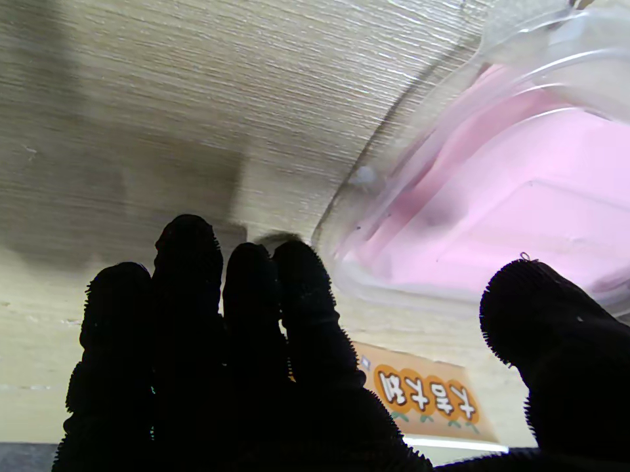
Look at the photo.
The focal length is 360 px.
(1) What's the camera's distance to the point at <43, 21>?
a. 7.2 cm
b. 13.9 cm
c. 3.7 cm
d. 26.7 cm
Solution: a. 7.2 cm
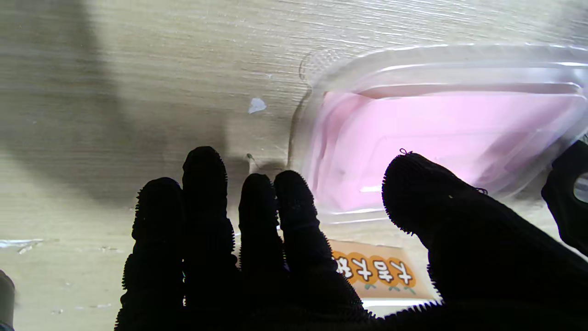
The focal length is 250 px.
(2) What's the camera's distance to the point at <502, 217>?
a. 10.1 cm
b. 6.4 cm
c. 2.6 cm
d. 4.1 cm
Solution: b. 6.4 cm
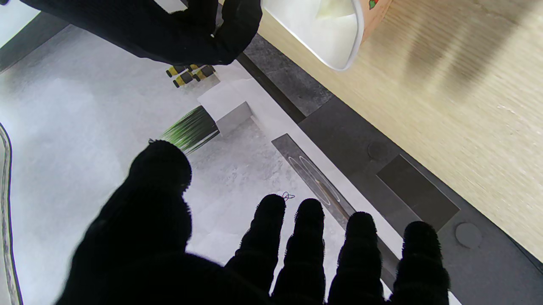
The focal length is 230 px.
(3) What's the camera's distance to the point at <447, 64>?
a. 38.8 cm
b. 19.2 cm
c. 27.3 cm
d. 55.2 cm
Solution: b. 19.2 cm
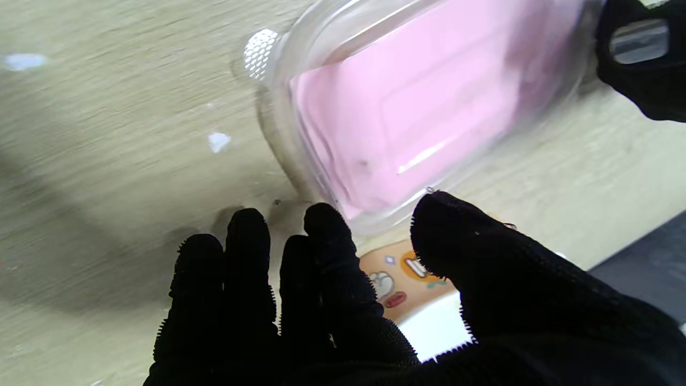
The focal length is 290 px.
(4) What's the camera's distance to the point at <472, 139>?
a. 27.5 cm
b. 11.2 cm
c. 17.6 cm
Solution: c. 17.6 cm
